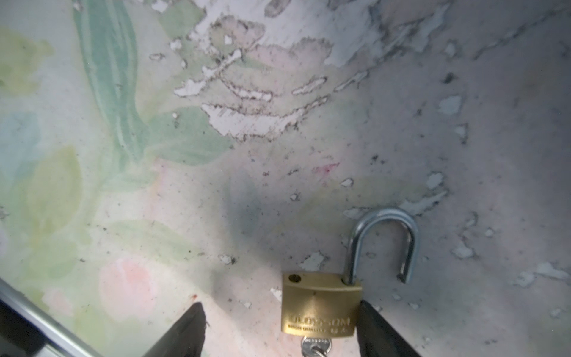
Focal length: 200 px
gripper tip distance to the brass padlock at (321, 308)	2.1 centimetres
